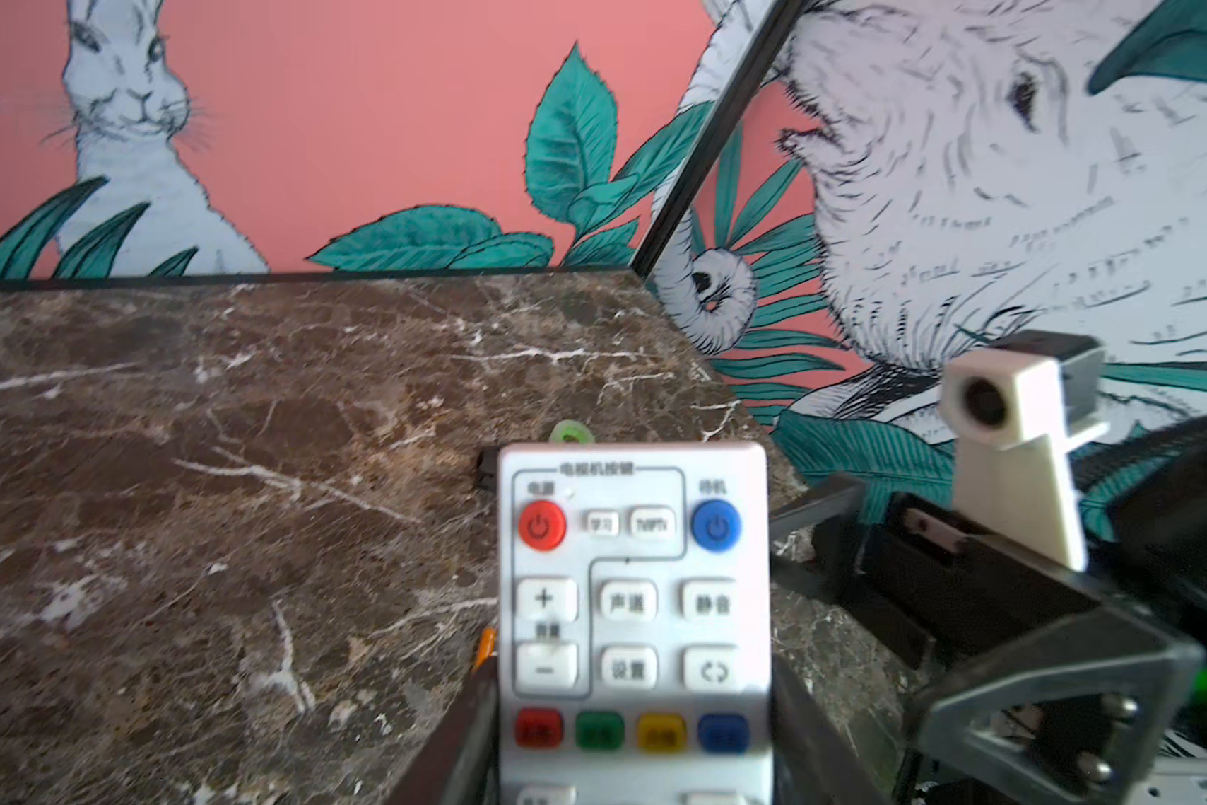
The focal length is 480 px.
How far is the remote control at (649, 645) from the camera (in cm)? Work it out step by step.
Real size: about 4.8 cm
Edges: (498, 646), (769, 645)
Apparent size = sqrt((769 - 498)^2 + (646 - 645)^2) = 271 px
Distance from the camera = focal length * real size / apparent size = 480 * 4.8 / 271 = 8.5 cm
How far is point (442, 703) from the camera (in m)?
0.330
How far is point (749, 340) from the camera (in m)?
0.818
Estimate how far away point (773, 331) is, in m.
0.785
